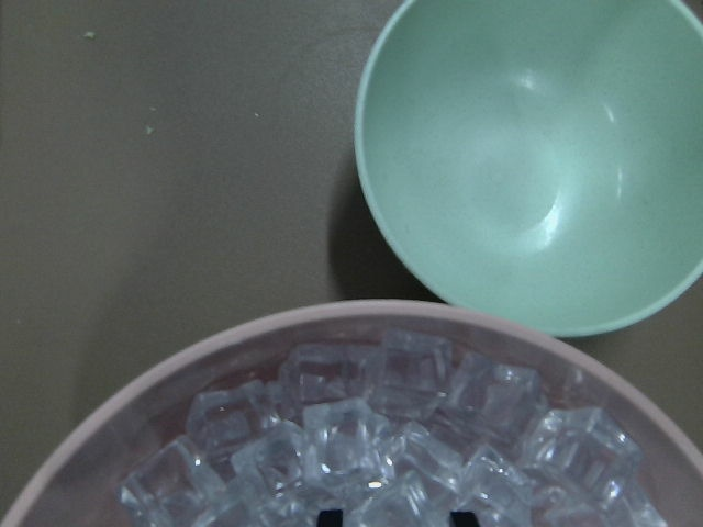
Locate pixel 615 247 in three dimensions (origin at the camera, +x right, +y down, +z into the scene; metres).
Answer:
(0.104, -0.006, 0.202)

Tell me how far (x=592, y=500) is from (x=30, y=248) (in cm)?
22.9

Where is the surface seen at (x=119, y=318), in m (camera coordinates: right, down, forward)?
(-0.098, 0.024, 0.214)

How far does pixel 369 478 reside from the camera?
0.523ft

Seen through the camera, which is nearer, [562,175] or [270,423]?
[270,423]

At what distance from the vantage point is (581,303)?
0.186 m

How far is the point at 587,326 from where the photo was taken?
16.7 centimetres

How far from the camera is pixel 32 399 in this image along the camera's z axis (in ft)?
0.687

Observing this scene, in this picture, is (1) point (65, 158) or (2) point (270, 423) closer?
(2) point (270, 423)

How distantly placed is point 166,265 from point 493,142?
152mm

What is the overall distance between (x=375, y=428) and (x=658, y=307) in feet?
0.333

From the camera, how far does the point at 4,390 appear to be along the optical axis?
0.209m

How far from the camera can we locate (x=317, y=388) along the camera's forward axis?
163mm

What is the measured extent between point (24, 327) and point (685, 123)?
274 mm

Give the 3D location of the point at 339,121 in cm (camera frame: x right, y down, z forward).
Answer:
(-0.6, -6.3, 22.6)

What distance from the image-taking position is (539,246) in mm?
219

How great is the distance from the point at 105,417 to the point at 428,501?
0.331 ft

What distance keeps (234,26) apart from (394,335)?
0.529 ft

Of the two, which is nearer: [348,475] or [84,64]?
[348,475]

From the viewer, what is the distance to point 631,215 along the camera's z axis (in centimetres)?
20.4

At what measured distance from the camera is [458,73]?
21.5cm
